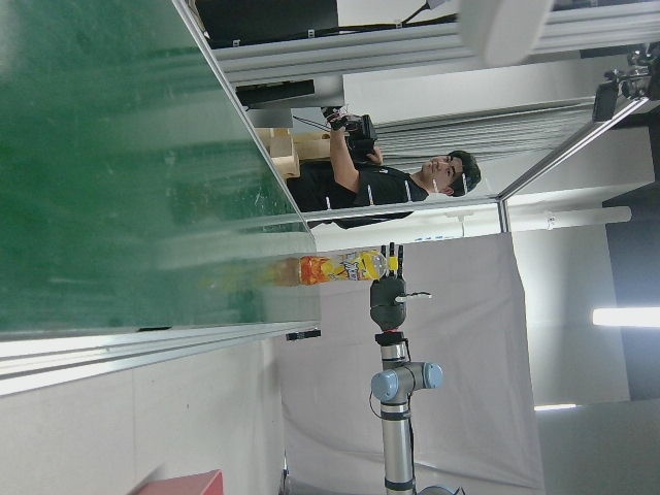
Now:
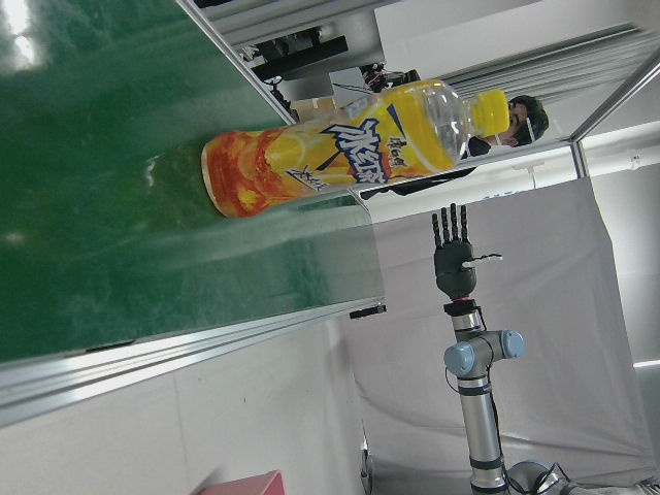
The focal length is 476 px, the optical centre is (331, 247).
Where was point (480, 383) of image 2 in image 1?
[401, 409]
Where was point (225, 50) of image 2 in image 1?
[232, 96]
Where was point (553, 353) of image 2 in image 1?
[466, 388]
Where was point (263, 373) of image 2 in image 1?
[205, 383]
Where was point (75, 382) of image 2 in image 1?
[144, 348]
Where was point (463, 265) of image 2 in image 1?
[396, 299]
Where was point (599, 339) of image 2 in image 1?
[507, 379]
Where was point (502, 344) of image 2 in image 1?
[424, 375]
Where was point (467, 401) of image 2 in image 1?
[388, 425]
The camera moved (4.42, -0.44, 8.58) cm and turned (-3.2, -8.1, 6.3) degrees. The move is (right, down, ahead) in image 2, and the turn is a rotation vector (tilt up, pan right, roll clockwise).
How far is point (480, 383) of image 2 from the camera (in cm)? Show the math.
Match in image 1: (401, 409)
Lens distortion: small
Without the rotation = (401, 409) rotated by (3.2, 8.1, -6.3) degrees = (486, 372)
Shift in y = 372 - 383 = -11 px
Pixels from centre = 372 - 247 = 125 px
Depth = (focal length · move down - pixels from centre · move ahead) / shift = (476 · (-0.44) - 125 · 8.58) / (-11) = (-209.44 - 1072.5) / (-11) = -1281.94 / (-11) = 116.5 cm
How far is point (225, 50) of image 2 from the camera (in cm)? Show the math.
Match in image 1: (232, 96)
Lens distortion: small
Without the rotation = (232, 96) rotated by (3.2, 8.1, -6.3) degrees = (282, 78)
Shift in x = 282 - 225 = 57 px
Pixels from centre = 282 - 331 = -49 px
Depth = (focal length · move right - pixels from centre · move ahead) / shift = (476 · 4.42 - (-49) · 8.58) / 57 = (2103.92 - (-420.42)) / 57 = 2524.34 / 57 = 44.3 cm
